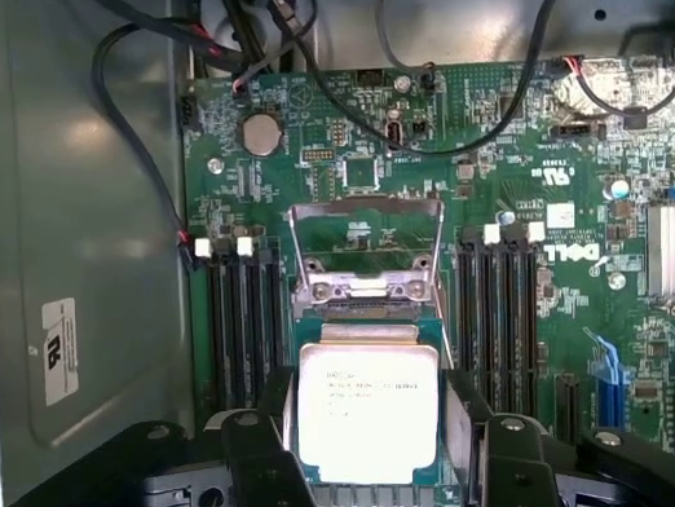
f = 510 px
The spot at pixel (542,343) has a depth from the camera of 25.3cm.
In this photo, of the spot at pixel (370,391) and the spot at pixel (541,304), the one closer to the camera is the spot at pixel (370,391).
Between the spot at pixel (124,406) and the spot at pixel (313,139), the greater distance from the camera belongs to the spot at pixel (313,139).
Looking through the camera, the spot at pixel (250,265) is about 25.2cm away.
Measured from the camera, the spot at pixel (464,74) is 24.5cm away.
